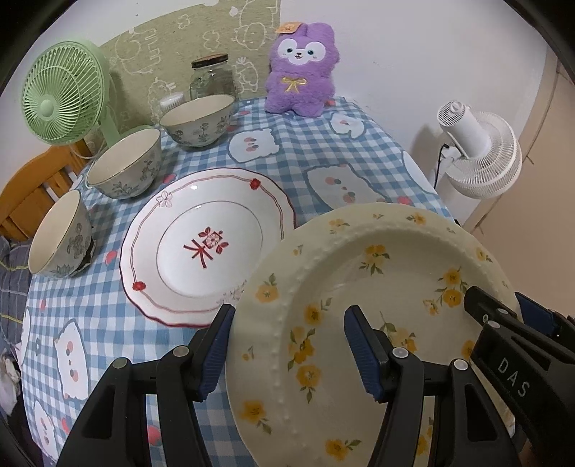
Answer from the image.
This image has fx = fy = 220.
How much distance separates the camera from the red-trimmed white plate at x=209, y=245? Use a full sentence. The photo places the red-trimmed white plate at x=209, y=245 at a depth of 0.211 m.
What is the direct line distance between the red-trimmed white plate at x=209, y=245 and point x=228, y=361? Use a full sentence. Point x=228, y=361 lies at a distance from the red-trimmed white plate at x=209, y=245 of about 0.141 m.
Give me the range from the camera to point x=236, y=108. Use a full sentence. Seen from the camera, point x=236, y=108 lies at a depth of 0.392 m.
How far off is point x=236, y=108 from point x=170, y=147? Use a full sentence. The direct distance between point x=170, y=147 and point x=236, y=108 works out to 0.167 m.
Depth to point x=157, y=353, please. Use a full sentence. The z-distance from the camera to point x=157, y=353 is 0.157 m.
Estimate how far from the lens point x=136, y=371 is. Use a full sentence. The distance from the camera to point x=136, y=371 is 0.062 m.
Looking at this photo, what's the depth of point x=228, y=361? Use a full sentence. Seen from the camera, point x=228, y=361 lies at a depth of 0.093 m.
